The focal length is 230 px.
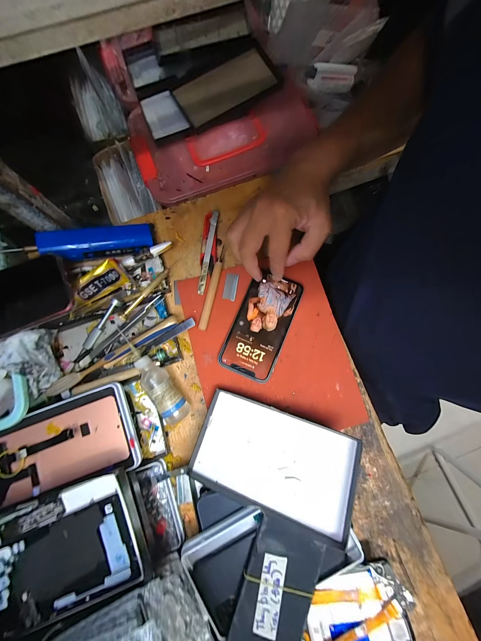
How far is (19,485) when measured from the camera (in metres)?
0.250

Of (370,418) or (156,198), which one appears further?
(156,198)

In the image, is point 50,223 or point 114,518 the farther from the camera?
point 50,223

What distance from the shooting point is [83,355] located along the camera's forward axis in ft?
1.036

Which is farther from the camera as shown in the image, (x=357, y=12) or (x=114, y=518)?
(x=357, y=12)

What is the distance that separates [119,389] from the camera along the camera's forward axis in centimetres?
28.0

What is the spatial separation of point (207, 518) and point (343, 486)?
6.34 inches

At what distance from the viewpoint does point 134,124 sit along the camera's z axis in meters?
0.411

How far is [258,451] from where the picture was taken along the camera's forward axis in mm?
281

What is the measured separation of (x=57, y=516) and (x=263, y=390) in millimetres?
245

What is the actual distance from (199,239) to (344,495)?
1.220ft

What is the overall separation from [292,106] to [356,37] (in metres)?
0.139

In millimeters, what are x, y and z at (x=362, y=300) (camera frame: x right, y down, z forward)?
(165, -27, 313)

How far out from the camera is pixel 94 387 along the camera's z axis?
0.285 meters

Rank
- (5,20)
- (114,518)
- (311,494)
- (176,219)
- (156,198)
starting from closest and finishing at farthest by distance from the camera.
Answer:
(5,20) → (114,518) → (311,494) → (176,219) → (156,198)

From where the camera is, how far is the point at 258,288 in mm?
328

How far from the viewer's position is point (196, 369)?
324 millimetres

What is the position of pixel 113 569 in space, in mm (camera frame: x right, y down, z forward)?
(-120, 234, 218)

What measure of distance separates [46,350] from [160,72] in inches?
19.46

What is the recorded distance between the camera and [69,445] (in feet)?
0.853

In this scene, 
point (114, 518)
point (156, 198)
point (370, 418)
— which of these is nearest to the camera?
point (114, 518)

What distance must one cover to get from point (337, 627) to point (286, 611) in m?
0.064

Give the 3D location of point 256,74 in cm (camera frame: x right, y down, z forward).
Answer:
(2.7, -41.8, 39.4)
